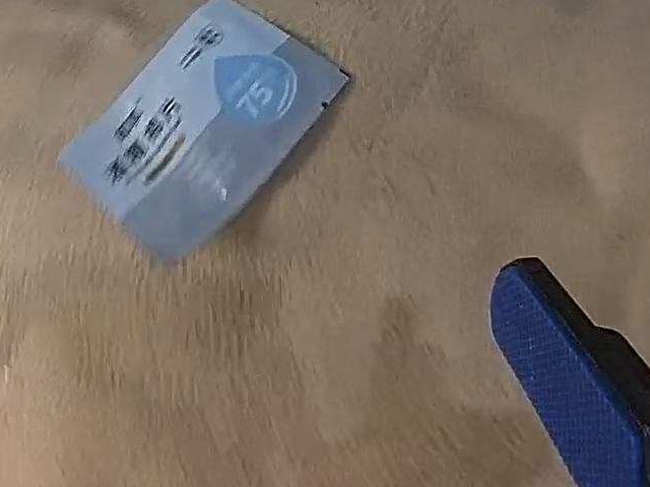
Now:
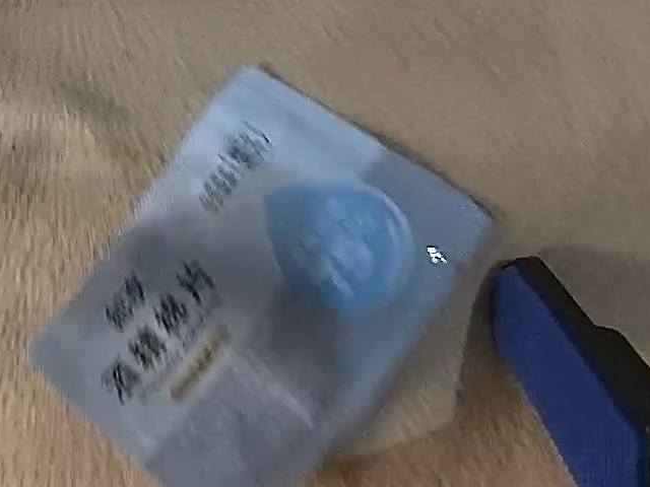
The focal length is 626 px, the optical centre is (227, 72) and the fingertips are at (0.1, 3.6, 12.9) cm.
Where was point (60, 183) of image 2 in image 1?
[100, 58]
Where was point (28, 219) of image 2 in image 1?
[78, 78]
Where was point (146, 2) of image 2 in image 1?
out of view
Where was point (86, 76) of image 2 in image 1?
[126, 1]
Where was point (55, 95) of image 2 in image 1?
[104, 12]
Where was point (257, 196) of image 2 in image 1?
[211, 60]
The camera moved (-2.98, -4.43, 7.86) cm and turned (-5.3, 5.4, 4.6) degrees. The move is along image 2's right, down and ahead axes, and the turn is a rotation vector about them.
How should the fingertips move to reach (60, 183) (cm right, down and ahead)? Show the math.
In image 1: (100, 58)
Lens distortion: small
Corrected for the turn = (100, 58) rotated by (5.3, -5.4, -4.6) degrees = (33, 12)
Shift in y = 12 − 183 = -171 px
Pixels from centre = 12 − 72 = -60 px
Depth = (focal length × move down − pixels from centre × move ahead) ÷ shift = (626 × (-4.43) − (-60) × 7.86) ÷ (-171) = (-2773.18 − (-471.6)) ÷ (-171) = -2301.58 ÷ (-171) = 13.5 cm
Right of the camera = (x − centre x) × depth ÷ focal length = (60 − 227) × 13.5 ÷ 626 = -3.6 cm
Down from the camera = (y − centre y) × depth ÷ focal length = (183 − 72) × 13.5 ÷ 626 = 2.4 cm
Offset = (right, down, depth) − fingertips = (-3.6, 2.4, 13.5) − (0.1, 3.6, 12.9) = (-3.7, -1.2, 0.6) cm
Would the fingertips close on that exact spot? maybe
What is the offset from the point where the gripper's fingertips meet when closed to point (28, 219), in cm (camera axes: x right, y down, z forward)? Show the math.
In image 1: (78, 78)
Lens distortion: significant, but it mostly cancels in the depth
Corrected for the turn = (78, 78) rotated by (5.3, -5.4, -4.6) degrees = (12, 34)
Shift in y = 34 − 219 = -185 px
Pixels from centre = 34 − 72 = -38 px
Depth = (focal length × move down − pixels from centre × move ahead) ÷ shift = (626 × (-4.43) − (-38) × 7.86) ÷ (-185) = (-2773.18 − (-298.68)) ÷ (-185) = -2474.5 ÷ (-185) = 13.4 cm
Right of the camera ≈ -4.5 cm
Down from the camera ≈ 3.3 cm
Offset = (right, down, depth) − fingertips = (-4.5, 3.3, 13.4) − (0.1, 3.6, 12.9) = (-4.6, -0.3, 0.5) cm
Would the fingertips close on that exact spot? maybe
